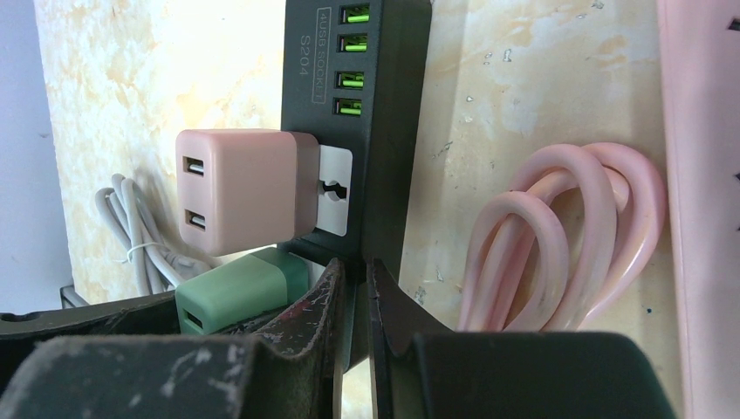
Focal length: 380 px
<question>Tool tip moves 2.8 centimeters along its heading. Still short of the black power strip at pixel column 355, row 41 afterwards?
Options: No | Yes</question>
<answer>Yes</answer>
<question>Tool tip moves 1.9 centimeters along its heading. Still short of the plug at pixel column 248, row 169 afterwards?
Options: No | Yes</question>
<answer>No</answer>
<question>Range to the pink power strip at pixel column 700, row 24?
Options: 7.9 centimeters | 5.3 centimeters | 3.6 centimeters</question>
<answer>7.9 centimeters</answer>
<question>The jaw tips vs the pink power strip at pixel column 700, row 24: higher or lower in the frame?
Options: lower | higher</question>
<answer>lower</answer>
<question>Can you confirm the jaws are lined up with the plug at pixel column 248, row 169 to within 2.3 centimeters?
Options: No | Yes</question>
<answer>No</answer>
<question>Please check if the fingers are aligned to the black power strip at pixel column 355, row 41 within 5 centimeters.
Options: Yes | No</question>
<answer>No</answer>
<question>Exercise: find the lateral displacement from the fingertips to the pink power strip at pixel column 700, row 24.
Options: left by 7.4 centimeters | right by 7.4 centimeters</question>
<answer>right by 7.4 centimeters</answer>
